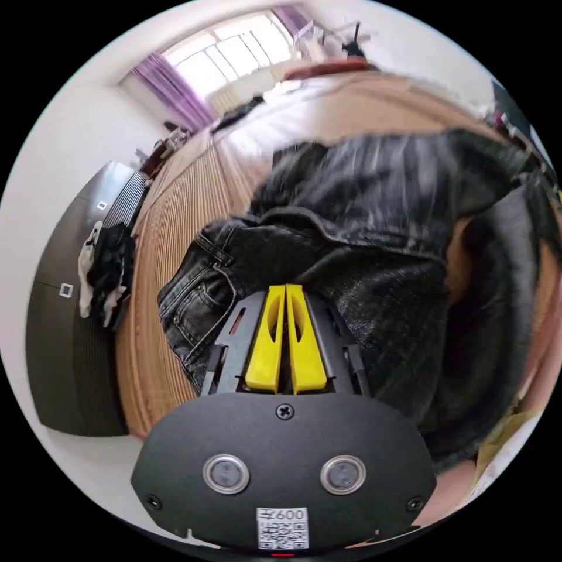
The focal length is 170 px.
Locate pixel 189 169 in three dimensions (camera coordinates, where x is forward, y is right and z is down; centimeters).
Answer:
(58.7, -43.4, -54.6)

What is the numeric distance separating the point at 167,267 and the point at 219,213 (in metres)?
0.212

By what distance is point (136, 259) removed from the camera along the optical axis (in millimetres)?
551

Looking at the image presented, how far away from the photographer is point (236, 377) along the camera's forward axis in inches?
2.46

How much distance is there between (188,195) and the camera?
1.556ft

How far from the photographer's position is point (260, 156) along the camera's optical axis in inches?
14.28

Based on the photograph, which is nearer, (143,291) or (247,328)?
(247,328)

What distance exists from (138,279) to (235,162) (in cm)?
53.1

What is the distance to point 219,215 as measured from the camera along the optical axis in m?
0.340

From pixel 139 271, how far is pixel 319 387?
0.713 metres

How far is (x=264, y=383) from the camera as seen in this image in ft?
0.202

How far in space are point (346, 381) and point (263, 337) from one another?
0.045 m

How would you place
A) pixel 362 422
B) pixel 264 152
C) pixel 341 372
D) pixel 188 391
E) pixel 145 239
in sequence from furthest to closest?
pixel 145 239, pixel 264 152, pixel 188 391, pixel 341 372, pixel 362 422

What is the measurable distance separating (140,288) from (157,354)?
0.287 metres

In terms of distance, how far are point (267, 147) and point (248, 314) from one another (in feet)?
1.602

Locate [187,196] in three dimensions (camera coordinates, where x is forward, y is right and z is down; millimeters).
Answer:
(473, -335, -312)

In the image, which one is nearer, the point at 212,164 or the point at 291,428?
the point at 291,428

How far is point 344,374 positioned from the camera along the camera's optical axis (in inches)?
2.47

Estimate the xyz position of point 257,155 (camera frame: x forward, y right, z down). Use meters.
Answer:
(0.372, -0.070, -0.362)

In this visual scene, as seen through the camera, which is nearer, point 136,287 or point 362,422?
point 362,422

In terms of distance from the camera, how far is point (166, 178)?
787 mm

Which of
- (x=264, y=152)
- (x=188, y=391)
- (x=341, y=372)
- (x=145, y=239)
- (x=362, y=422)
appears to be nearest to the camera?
(x=362, y=422)

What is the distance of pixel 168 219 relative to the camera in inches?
19.10
